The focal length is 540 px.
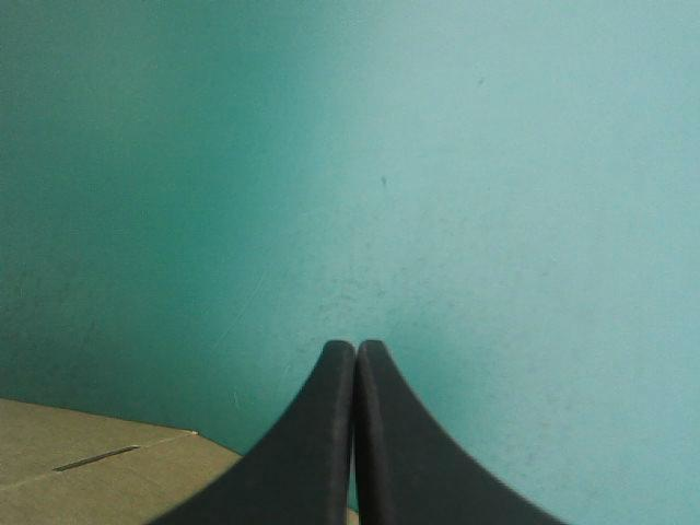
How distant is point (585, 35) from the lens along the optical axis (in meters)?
0.344

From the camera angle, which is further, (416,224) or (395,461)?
(416,224)

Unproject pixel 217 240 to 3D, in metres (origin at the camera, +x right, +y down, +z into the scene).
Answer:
(-0.082, 0.002, 0.336)

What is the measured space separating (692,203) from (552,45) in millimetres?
127

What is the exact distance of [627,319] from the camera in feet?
0.995

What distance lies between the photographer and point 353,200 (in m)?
0.332

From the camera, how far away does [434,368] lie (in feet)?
1.008

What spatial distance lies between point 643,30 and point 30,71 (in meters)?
0.404

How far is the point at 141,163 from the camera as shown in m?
0.351

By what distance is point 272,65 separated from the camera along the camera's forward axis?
1.175 ft

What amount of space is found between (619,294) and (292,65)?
0.801 feet

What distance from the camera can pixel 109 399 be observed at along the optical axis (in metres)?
0.323

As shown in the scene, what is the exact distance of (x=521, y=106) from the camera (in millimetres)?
337

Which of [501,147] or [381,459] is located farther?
[501,147]

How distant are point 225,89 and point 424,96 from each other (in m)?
0.130

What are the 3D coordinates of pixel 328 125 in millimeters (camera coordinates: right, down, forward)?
(-13, -71, 345)

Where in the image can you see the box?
(76, 453)
